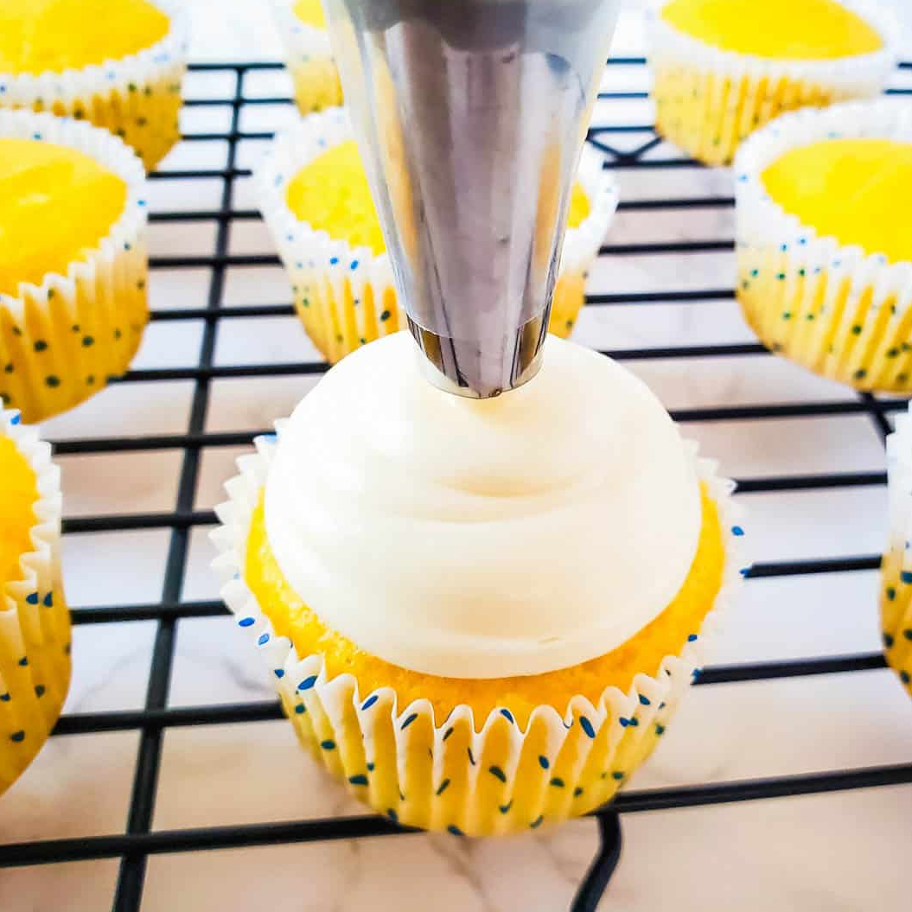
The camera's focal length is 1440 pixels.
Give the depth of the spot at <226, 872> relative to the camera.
22.5 cm
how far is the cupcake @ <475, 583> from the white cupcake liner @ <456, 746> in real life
2.6 cm
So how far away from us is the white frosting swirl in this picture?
18.9 cm
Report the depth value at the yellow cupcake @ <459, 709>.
18.9 cm
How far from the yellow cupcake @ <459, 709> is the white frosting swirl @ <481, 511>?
2.6 cm
